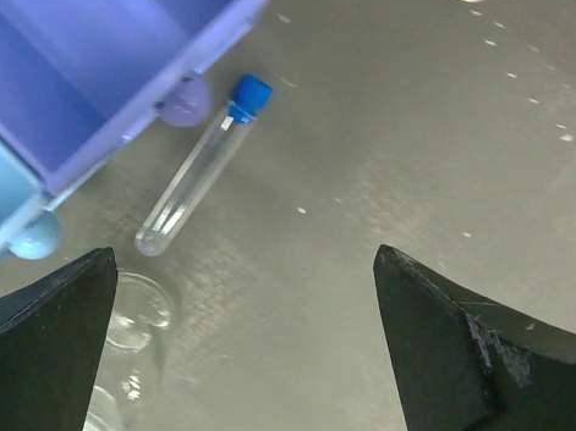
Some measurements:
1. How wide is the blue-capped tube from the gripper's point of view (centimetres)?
1.5cm
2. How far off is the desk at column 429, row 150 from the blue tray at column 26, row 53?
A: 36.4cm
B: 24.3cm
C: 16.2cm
C
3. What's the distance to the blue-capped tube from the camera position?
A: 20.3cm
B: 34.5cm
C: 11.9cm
A
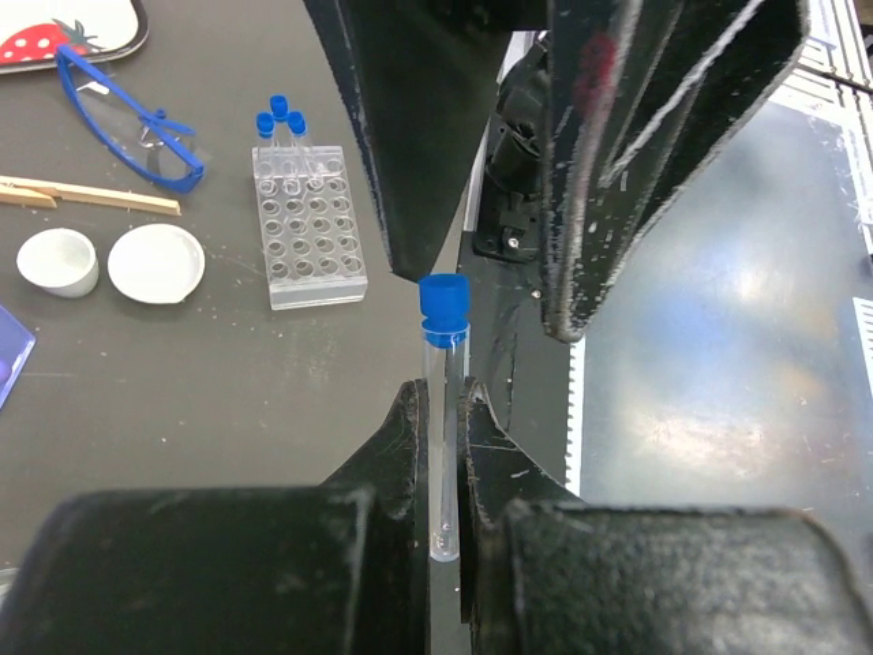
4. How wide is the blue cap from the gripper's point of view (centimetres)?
1.2cm
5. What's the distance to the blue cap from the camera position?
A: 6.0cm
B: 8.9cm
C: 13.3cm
C
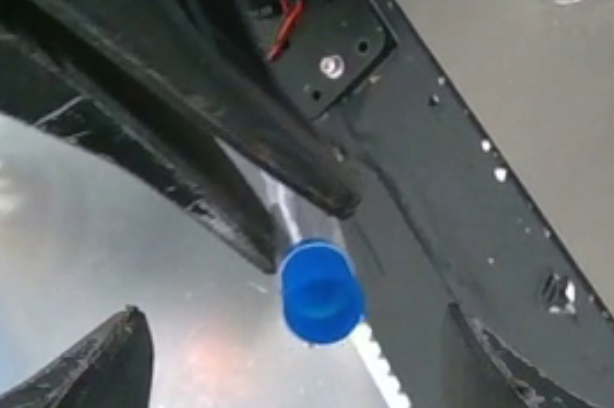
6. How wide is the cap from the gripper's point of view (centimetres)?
1.2cm
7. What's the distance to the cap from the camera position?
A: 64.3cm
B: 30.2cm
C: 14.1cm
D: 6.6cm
C
